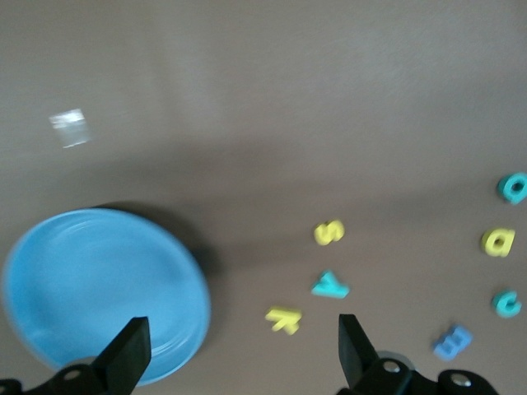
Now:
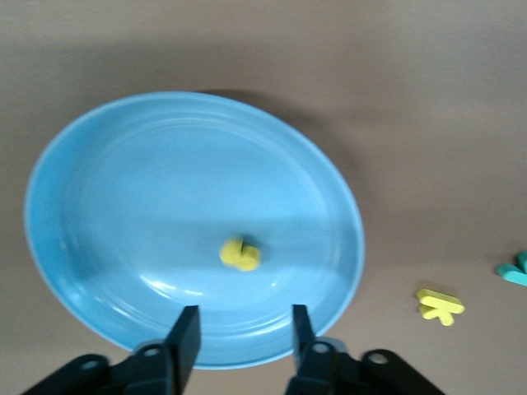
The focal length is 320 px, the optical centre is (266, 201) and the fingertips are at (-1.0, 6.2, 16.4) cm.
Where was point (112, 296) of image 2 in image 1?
[66, 336]
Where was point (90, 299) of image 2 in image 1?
[50, 336]
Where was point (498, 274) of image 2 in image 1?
[311, 291]
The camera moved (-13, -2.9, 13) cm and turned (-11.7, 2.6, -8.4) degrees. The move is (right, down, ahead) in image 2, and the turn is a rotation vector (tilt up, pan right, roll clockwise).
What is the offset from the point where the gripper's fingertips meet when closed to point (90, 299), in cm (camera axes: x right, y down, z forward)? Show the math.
Match in image 1: (50, 336)
Lens distortion: small
Corrected for the turn = (50, 336) rotated by (11.7, -2.6, 8.4) degrees = (28, 235)
Disparity in y = 235 - 299 = -64 px
Pixels from centre = 235 - 201 = 34 px
Depth = (focal length × move down - pixels from centre × move ahead) / disparity = (320 × (-2.9) - 34 × 13) / (-64) = (-928 - 442) / (-64) = -1370 / (-64) = 21.4 cm
Right of the camera = (x - centre x) × depth / focal length = (90 - 266) × 21.4 / 320 = -11.8 cm
Down from the camera = (y - centre y) × depth / focal length = (299 - 201) × 21.4 / 320 = 6.6 cm
From the fingertips = (right, down, depth) - fingertips = (-11.8, 6.6, 21.4) - (-1.0, 6.2, 16.4) = (-10.8, 0.4, 5.0) cm
Between the fingers? no
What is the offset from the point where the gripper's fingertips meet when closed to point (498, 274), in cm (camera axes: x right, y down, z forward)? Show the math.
Match in image 1: (311, 291)
Lens distortion: small
Corrected for the turn = (311, 291) rotated by (11.7, -2.6, 8.4) degrees = (287, 228)
Disparity in x = 287 - 498 = -211 px
Pixels from centre = 287 - 266 = 21 px
Depth = (focal length × move right - pixels from centre × move ahead) / disparity = (320 × (-13) - 21 × 13) / (-211) = (-4160 - 273) / (-211) = -4433 / (-211) = 21.0 cm
Right of the camera ≈ 15.5 cm
Down from the camera ≈ 4.9 cm
From the fingertips = (right, down, depth) - fingertips = (15.5, 4.9, 21.0) - (-1.0, 6.2, 16.4) = (16.5, -1.3, 4.6) cm
Between the fingers? no
